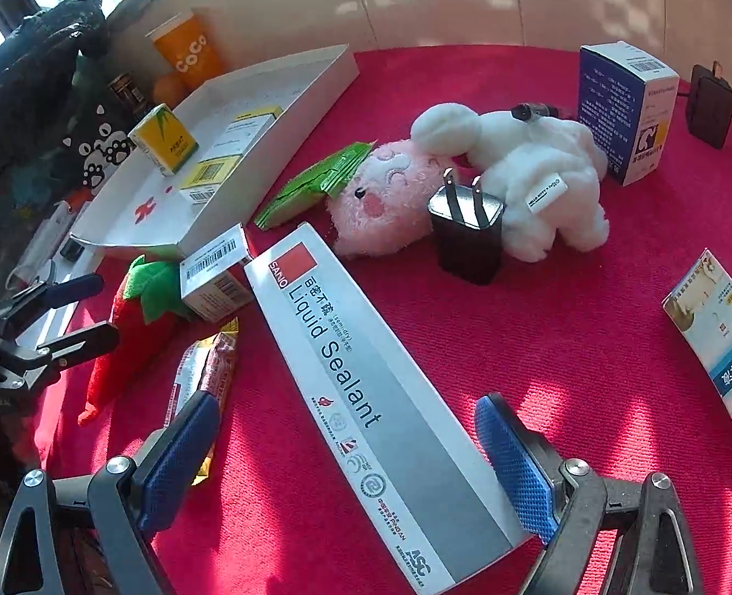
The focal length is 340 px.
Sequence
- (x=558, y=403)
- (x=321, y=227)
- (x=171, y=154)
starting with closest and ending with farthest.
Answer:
(x=558, y=403) → (x=321, y=227) → (x=171, y=154)

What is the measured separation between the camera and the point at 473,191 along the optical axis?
132 mm

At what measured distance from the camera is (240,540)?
0.400 feet

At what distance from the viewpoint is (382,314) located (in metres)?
0.166

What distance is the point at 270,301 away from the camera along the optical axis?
0.502 ft

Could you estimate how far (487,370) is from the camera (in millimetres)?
138

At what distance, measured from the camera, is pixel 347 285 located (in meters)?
0.145

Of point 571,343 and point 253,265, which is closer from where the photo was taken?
point 571,343

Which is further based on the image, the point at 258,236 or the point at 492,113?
the point at 258,236

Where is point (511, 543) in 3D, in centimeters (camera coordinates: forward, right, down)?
(7.5, 4.5, 7.3)

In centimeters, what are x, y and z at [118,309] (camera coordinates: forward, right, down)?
(16.3, -14.8, 0.6)

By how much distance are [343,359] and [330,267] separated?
0.046m

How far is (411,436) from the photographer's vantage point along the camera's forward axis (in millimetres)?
104

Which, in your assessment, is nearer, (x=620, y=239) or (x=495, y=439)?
(x=495, y=439)

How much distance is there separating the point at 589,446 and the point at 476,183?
12.0 cm

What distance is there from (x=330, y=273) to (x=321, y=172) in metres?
0.066

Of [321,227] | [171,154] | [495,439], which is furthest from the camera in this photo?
[171,154]

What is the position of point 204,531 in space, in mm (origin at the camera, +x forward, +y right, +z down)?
(127, -81, 119)

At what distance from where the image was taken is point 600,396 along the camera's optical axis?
11.5 centimetres

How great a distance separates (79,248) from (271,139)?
316mm

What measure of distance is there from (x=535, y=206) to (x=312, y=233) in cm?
10.7

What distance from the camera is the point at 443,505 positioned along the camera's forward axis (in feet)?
0.290

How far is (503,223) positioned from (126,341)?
0.214 meters
